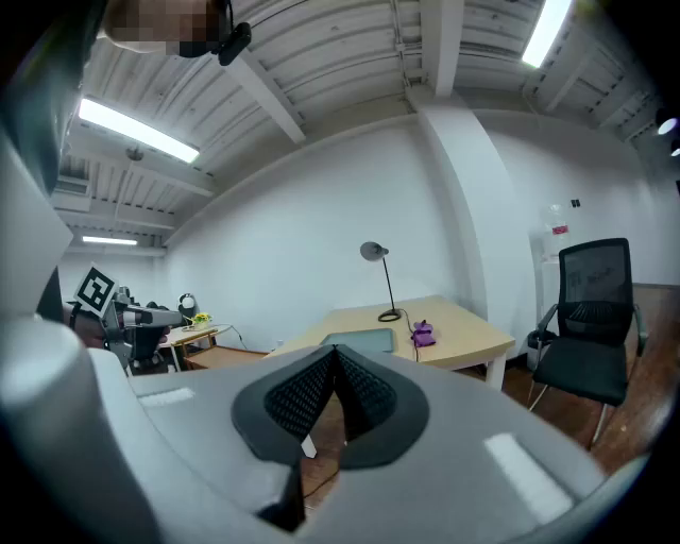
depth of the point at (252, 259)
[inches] Maybe 68.6 inches.
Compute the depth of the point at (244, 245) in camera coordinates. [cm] Approximately 177.6 centimeters.
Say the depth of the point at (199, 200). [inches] The depth is 84.7 inches.
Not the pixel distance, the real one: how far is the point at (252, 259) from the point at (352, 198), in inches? About 51.7 inches, straight-line.
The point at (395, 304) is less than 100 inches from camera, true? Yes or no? Yes.
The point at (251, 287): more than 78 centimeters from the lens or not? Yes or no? Yes.
